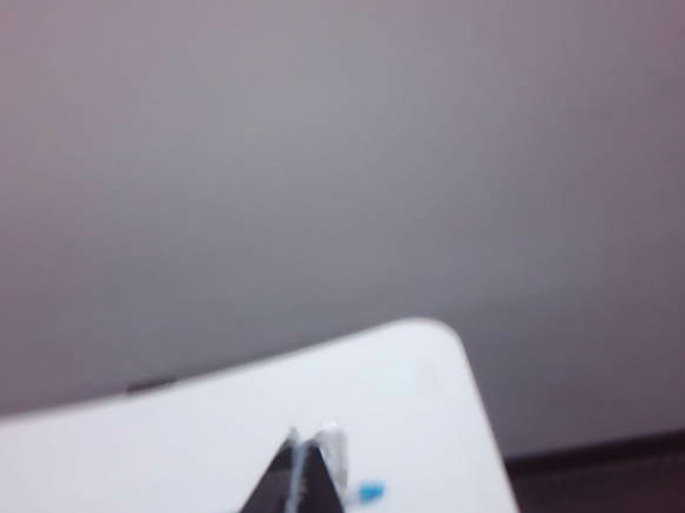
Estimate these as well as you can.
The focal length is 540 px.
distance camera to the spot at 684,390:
994 millimeters.
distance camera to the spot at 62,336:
904 millimeters.
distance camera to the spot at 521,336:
920 millimeters.
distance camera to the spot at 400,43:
668 millimeters.
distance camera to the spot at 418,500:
369 millimeters.
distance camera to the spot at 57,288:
852 millimeters.
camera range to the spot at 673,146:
752 millimeters.
